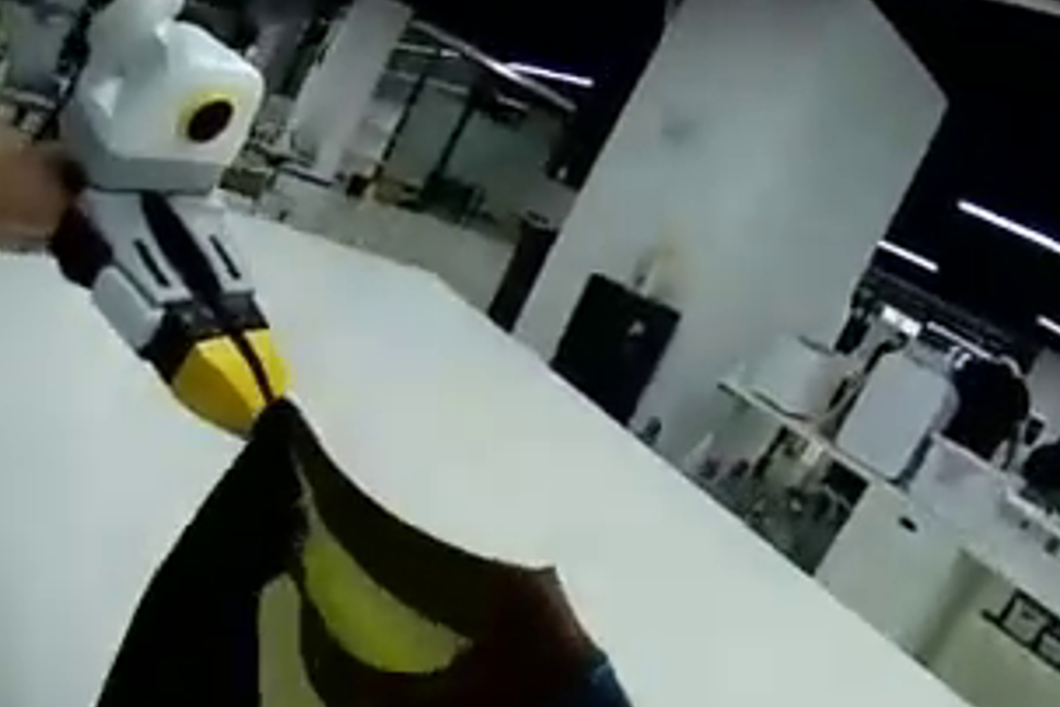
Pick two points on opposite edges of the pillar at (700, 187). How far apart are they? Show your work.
Physical size ≈ 129.0 cm
Edge pixels: (611, 140), (858, 272)
Size in pixels = √((858 - 611)² + (272 - 140)²) = 280 px
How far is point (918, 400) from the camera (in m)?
2.361
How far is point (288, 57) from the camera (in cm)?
514.2
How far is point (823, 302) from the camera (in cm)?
330.8
